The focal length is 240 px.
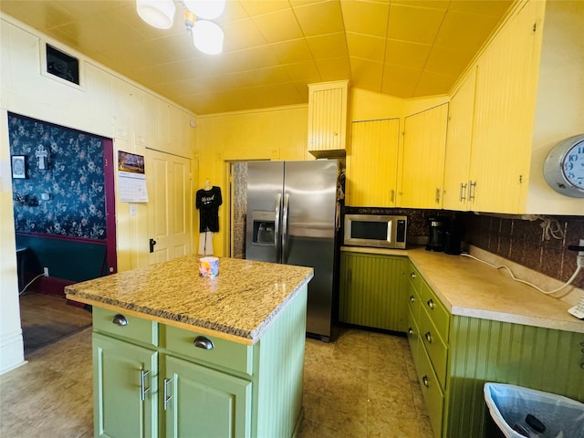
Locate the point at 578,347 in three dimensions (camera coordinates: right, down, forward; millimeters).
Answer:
(1239, 555, 1047)

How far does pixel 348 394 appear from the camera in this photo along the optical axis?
1758mm

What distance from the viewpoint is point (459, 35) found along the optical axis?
153cm

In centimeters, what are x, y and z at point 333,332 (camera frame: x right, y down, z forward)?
(45, 122, 260)

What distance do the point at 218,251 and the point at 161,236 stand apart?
81 centimetres

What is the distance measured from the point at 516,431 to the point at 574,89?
4.71 ft

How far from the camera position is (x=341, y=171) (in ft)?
9.42

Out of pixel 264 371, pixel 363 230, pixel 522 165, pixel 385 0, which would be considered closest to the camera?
pixel 264 371

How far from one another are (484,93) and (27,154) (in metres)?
5.18

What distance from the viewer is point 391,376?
1947mm

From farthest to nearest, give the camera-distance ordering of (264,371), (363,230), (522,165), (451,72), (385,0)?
1. (363,230)
2. (451,72)
3. (385,0)
4. (522,165)
5. (264,371)

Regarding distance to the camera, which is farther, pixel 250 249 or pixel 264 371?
pixel 250 249

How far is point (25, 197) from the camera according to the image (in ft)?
11.3

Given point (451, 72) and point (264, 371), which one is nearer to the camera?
point (264, 371)

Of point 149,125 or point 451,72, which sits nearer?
point 451,72

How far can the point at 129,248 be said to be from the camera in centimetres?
268

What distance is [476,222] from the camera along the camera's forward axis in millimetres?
2322

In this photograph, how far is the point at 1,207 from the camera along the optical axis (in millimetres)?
1778

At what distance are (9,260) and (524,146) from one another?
339 centimetres

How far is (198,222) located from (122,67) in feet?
6.55

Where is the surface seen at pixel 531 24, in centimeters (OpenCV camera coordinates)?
(108, -88, 109)

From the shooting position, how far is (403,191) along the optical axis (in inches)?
101

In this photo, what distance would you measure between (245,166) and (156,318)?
334cm
